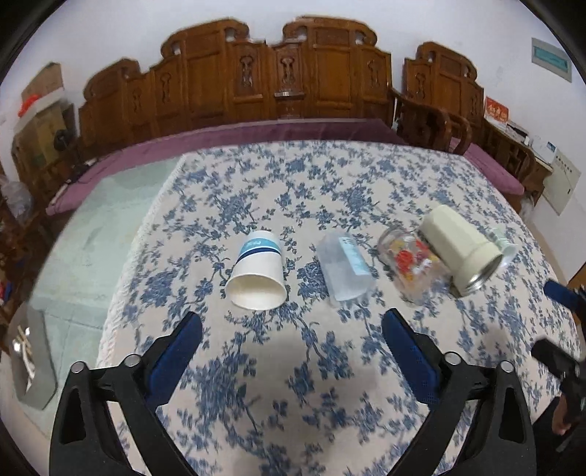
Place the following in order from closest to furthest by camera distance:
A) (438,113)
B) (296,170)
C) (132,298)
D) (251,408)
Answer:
(251,408)
(132,298)
(296,170)
(438,113)

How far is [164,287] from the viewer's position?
29.5 centimetres

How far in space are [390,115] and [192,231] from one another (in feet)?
4.125

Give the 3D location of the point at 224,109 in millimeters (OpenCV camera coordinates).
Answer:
(-379, -774, 1038)

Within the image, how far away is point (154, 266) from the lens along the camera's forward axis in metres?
0.320

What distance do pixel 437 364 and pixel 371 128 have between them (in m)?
1.204

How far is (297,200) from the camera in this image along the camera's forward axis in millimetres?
416

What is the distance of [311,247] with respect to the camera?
0.343 metres

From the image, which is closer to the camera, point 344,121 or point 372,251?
point 372,251

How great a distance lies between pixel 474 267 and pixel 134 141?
5.494 feet

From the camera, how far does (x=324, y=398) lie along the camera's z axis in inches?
8.00

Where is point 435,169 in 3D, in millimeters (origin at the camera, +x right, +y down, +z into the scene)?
(413, -229, 527)

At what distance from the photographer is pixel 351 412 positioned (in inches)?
7.49

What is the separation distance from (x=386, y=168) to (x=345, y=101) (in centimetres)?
81.9

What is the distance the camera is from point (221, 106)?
1026 mm

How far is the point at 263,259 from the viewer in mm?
256
